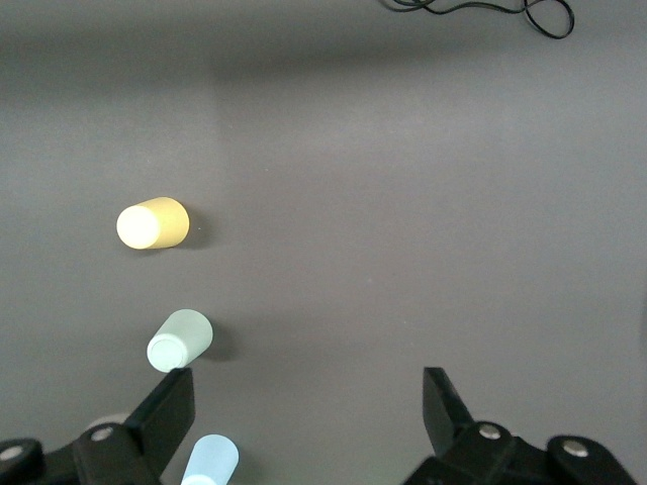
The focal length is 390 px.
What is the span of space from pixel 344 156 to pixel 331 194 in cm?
5.9

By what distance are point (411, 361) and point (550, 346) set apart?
222 mm

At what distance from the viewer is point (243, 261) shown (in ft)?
1.96

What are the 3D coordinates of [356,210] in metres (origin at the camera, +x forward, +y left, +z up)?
(0.587, -0.045, 0.050)

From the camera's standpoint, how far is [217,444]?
62.5 centimetres

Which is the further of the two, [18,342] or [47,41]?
[18,342]

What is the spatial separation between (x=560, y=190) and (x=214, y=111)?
1.729 ft

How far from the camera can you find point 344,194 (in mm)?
584

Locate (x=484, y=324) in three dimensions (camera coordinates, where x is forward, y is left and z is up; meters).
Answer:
(0.613, -0.249, -0.127)

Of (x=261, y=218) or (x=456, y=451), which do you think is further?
(x=261, y=218)

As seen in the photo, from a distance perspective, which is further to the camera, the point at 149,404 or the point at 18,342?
the point at 18,342

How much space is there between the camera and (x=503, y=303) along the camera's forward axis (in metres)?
0.61

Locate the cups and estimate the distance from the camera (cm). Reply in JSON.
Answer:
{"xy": [179, 341], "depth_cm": 52.4}

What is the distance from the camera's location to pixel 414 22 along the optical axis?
1.809 feet

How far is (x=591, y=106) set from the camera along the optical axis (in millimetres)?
568

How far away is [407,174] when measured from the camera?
1.903ft

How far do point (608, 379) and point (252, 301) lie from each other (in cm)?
58.5

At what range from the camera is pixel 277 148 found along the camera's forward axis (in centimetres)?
57.5
